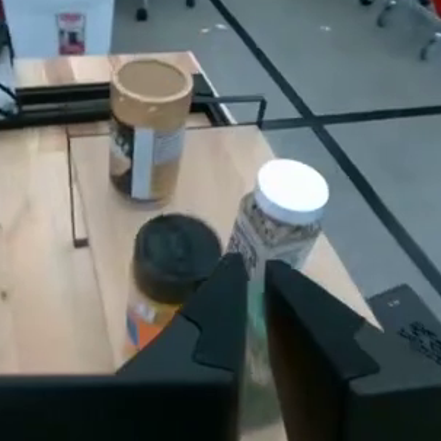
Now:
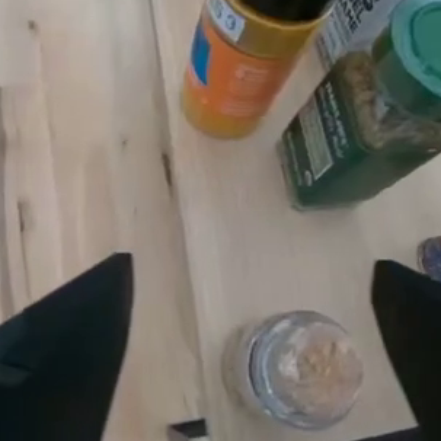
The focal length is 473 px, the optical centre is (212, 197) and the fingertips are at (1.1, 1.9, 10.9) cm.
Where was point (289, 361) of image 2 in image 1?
out of view
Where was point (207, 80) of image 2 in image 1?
[138, 345]
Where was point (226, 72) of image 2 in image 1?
[149, 337]
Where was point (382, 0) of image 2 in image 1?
[259, 261]
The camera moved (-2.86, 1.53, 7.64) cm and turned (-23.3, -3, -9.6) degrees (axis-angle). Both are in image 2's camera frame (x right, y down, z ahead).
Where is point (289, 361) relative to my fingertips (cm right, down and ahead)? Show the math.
Same point in image 1: out of view, so can't triangulate
Estimated depth ≈ 15.7 cm
Right of the camera = (x − centre x) × depth ÷ focal length = (289 − 212) × 15.7 ÷ 473 = 2.6 cm
Down from the camera = (y − centre y) × depth ÷ focal length = (361 − 197) × 15.7 ÷ 473 = 5.4 cm
Offset = (right, down, depth) − fingertips = (2.6, 5.4, 15.7) − (1.1, 1.9, 10.9) = (1.5, 3.5, 4.8) cm
Would closing now pinch that exact spot? no
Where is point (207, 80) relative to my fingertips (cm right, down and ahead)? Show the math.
Same point in image 1: (138, 345)
Lens distortion: small
Corrected for the turn = (138, 345) rotated by (23.3, 3, 9.6) degrees = (159, 137)
Disparity in y = 137 − 80 = 57 px
Pixels from centre = 137 − 197 = -60 px
Depth = (focal length × move down − pixels from centre × move ahead) ÷ disparity = (473 × 1.53 − (-60) × 7.64) ÷ 57 = (723.69 − (-458.4)) ÷ 57 = 1182.09 ÷ 57 = 20.7 cm
Right of the camera = (x − centre x) × depth ÷ focal length = (207 − 212) × 20.7 ÷ 473 = -0.2 cm
Down from the camera = (y − centre y) × depth ÷ focal length = (80 − 197) × 20.7 ÷ 473 = -5.1 cm
Offset = (right, down, depth) − fingertips = (-0.2, -5.1, 20.7) − (1.1, 1.9, 10.9) = (-1.3, -7.0, 9.8) cm
Would closing now pinch that exact spot? no
